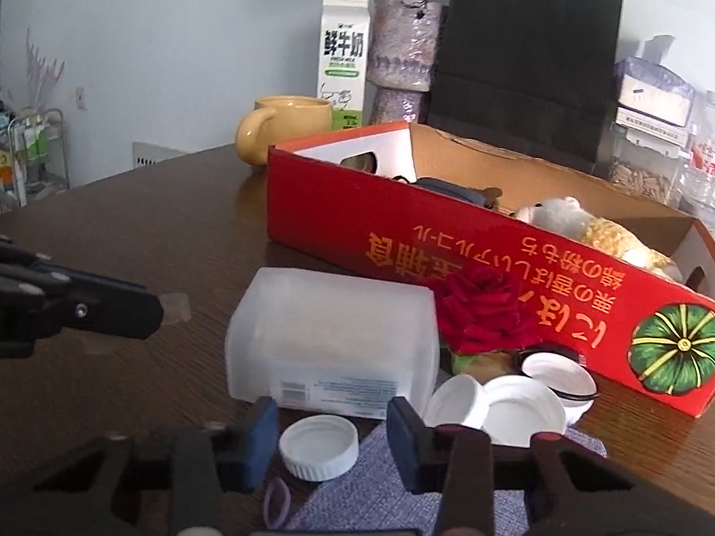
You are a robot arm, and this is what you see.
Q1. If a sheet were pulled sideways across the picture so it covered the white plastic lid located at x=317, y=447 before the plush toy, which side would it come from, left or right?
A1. left

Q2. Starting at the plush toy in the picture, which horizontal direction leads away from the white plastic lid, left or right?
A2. right

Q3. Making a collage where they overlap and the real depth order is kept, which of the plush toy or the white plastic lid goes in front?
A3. the white plastic lid

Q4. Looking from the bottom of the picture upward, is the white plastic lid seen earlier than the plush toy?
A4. yes

